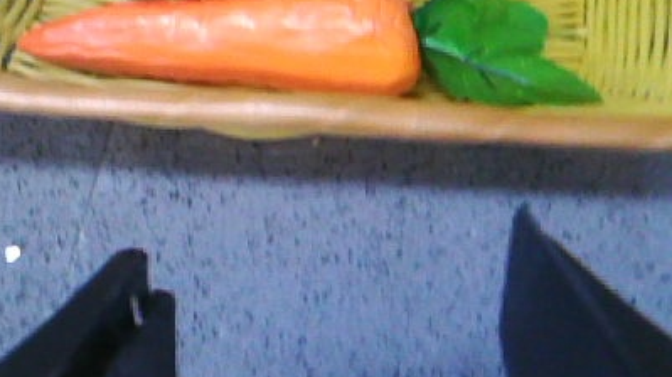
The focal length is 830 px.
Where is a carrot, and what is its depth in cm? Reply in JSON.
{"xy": [300, 36], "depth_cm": 27.2}
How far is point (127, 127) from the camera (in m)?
0.305
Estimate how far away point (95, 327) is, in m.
0.090
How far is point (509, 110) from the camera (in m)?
0.234
